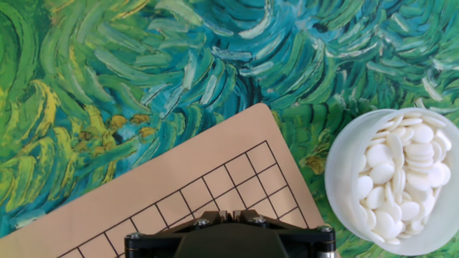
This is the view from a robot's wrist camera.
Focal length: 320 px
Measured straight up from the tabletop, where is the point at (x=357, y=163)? 2.0 inches
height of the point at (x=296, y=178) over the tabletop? 0.0 inches
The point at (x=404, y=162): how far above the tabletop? 1.7 inches
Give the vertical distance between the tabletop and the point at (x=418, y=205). 1.9 inches
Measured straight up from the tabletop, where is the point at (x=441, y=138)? 2.1 inches
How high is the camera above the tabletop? 11.1 inches
